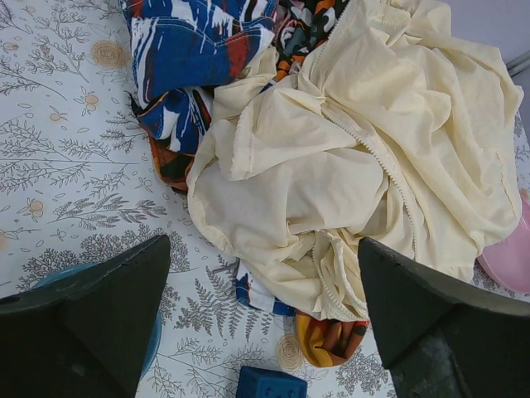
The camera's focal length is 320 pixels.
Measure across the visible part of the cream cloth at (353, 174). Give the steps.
True size ~ 35.5 cm
Opposite edges: (224, 251), (511, 80)
Apparent size = sqrt((511 - 224)**2 + (251 - 80)**2) = 334 px
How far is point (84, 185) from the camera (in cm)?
33.3
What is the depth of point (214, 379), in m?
0.332
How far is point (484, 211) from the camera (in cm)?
34.3
